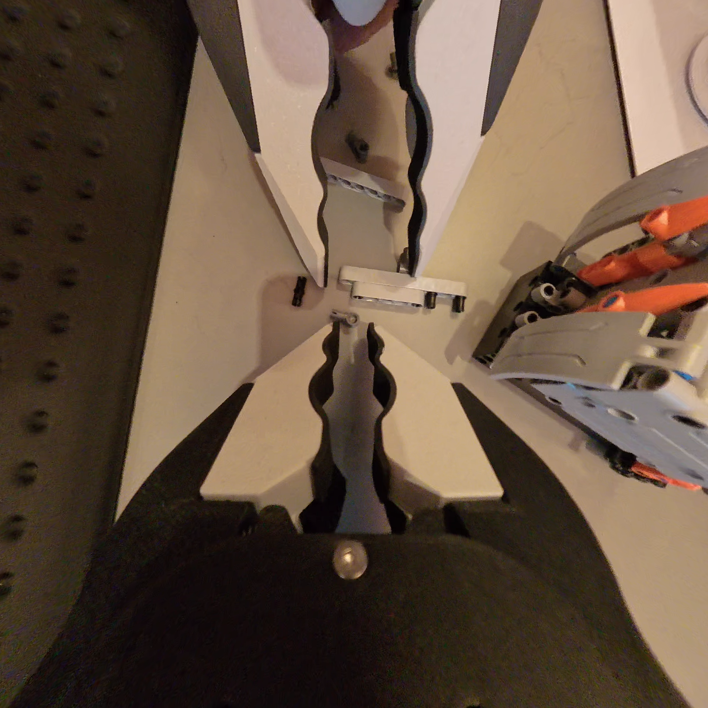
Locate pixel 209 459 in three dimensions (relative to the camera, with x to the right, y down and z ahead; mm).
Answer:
(-34, 25, 70)

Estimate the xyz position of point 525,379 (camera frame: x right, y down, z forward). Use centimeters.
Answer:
(8.6, 1.3, 15.0)

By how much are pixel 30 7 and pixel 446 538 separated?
0.28 m

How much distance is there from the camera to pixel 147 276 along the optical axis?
0.494 ft

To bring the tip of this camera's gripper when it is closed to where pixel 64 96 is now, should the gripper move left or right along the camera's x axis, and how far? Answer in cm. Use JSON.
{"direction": "left", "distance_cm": 14.0}

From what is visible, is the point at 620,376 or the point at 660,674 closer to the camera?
the point at 660,674

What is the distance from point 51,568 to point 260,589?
0.14 m

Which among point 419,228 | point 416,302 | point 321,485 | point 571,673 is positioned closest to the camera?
point 571,673

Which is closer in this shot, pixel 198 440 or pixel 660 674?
pixel 660 674

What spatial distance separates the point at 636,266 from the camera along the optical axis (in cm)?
11.3

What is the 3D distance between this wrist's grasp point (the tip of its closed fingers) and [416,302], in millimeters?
36

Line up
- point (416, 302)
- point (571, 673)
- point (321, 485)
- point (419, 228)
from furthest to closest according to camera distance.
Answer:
point (416, 302) → point (419, 228) → point (321, 485) → point (571, 673)

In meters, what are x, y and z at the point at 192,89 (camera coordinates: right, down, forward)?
(-0.092, -0.152, 0.170)

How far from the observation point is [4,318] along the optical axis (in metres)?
0.13

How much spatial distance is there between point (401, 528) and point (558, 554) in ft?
0.37

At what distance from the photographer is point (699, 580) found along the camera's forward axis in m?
0.16

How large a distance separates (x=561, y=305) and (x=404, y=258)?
0.257 ft

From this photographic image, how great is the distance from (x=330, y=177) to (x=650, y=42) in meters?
0.23

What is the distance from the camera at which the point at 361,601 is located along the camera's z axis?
0.04 meters

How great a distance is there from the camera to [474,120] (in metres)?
0.10

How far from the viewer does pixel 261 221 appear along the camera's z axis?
16.5 centimetres

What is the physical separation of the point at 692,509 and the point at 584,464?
0.07 m

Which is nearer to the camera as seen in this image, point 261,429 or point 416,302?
point 261,429

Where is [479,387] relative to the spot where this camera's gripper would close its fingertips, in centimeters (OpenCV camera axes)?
(6.8, 3.3, 1.1)

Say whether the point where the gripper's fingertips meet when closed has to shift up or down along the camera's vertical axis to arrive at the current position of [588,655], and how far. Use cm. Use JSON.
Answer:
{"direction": "down", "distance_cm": 5.5}

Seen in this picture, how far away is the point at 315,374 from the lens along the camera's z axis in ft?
0.32

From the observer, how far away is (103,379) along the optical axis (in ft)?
0.45
